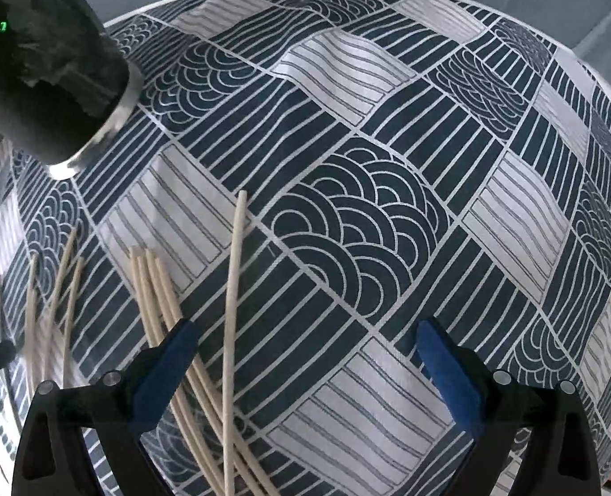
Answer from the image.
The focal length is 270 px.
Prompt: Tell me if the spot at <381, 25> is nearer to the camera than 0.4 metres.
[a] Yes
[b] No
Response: a

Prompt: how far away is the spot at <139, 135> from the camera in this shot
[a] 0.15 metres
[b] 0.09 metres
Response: a

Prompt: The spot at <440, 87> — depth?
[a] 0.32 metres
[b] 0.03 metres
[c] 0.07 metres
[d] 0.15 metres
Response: d

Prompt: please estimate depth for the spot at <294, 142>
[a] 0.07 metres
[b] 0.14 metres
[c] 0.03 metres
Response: b

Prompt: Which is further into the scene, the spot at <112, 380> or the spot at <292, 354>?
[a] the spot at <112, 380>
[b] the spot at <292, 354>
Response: b

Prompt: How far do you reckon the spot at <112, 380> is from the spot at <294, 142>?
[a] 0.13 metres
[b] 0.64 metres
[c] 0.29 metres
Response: a

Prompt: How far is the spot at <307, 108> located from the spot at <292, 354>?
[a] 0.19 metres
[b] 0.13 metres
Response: b

